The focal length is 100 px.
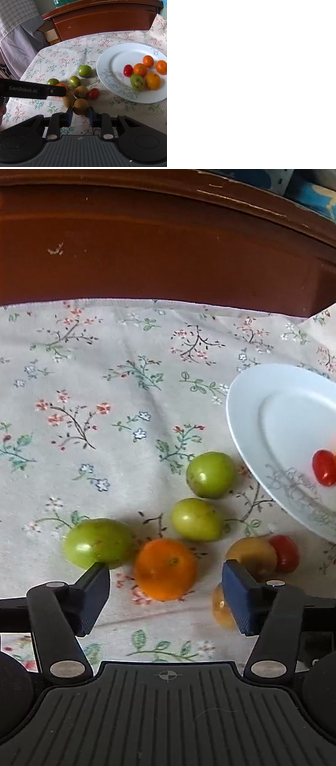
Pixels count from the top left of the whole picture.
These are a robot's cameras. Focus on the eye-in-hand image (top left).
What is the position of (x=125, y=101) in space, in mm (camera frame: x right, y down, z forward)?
(78, 33, 163)

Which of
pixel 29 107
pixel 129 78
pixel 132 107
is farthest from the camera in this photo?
pixel 29 107

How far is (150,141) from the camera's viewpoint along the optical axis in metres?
0.043

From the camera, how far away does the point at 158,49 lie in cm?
21.6

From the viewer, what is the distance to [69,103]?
171mm

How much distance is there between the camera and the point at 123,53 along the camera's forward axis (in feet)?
0.812

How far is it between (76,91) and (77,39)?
283mm

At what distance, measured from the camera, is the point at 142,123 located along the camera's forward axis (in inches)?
5.04

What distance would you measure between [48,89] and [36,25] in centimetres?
59.2

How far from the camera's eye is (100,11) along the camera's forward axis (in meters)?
0.278

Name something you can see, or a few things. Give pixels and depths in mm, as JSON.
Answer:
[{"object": "red tomato", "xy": [127, 70], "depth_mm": 185}, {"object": "white plate", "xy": [113, 61], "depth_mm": 235}]

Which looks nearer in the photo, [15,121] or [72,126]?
[72,126]

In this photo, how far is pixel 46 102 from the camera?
21.3cm

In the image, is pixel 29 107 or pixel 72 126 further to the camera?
pixel 29 107

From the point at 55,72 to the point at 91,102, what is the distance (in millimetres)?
158

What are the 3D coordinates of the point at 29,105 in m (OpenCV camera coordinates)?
(-0.142, 0.058, 0.221)

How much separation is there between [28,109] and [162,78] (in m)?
0.332

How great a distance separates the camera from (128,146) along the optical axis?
0.143 ft
